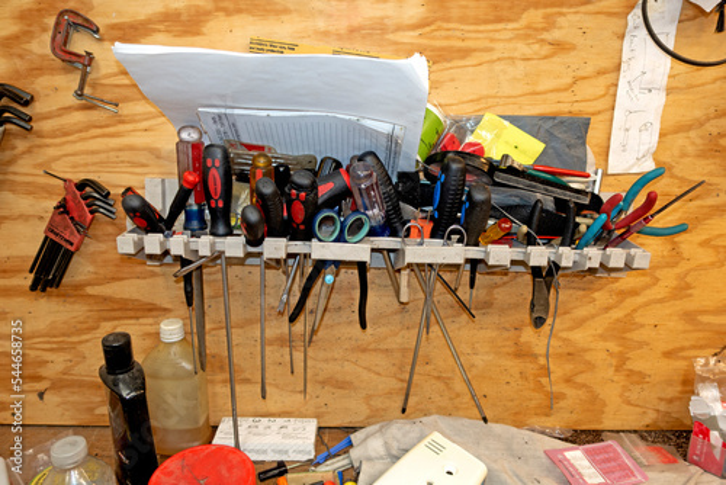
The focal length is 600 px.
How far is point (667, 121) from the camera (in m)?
0.603
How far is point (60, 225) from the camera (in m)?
0.583
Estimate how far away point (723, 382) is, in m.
0.656
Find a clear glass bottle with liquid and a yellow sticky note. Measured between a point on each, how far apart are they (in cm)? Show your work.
Clear glass bottle with liquid: pixel (176, 392), depth ≈ 61.9 cm
Yellow sticky note: pixel (506, 140), depth ≈ 58.8 cm
Gap in the image plane ≈ 42.2 cm
Depth gap = 61.9 - 58.8 = 3.1 cm
Total distance = sqrt(gap in the image plane^2 + depth gap^2) = sqrt(42.2^2 + 3.1^2) = 42.3 cm
